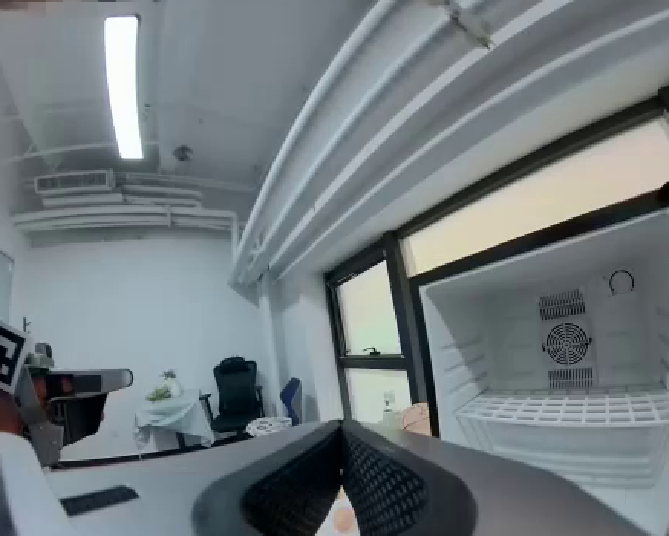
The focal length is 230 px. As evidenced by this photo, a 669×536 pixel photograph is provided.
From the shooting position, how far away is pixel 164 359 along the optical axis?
202.3 centimetres

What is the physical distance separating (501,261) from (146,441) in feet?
9.570

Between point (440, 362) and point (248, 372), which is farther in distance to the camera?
point (248, 372)

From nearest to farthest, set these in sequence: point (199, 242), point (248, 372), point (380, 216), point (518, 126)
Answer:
point (518, 126) < point (380, 216) < point (248, 372) < point (199, 242)

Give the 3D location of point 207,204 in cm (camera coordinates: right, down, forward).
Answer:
(-147.1, -77.1, 254.0)

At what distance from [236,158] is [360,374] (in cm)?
250.0

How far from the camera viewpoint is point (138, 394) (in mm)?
1742

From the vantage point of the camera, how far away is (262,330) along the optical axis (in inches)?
105.29

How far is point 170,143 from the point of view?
191.8 cm

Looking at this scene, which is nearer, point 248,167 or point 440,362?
point 440,362

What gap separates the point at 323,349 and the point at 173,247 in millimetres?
2100

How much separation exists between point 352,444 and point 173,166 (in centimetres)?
297.4

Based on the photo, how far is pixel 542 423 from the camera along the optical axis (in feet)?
0.671

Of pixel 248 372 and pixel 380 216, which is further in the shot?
pixel 248 372

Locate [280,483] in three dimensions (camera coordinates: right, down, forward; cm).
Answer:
(-1.9, 6.9, 5.5)

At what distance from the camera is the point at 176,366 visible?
206.0 cm

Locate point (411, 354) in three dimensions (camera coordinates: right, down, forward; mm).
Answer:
(473, 525, 1308)

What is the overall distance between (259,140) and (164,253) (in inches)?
63.95

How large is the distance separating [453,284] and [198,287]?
2.761 m

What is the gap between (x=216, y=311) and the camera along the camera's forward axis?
2484 millimetres

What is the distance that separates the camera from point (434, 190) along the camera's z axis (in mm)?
1120

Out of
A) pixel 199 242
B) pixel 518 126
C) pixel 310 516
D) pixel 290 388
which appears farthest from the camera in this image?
pixel 199 242

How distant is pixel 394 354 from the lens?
150.5 cm
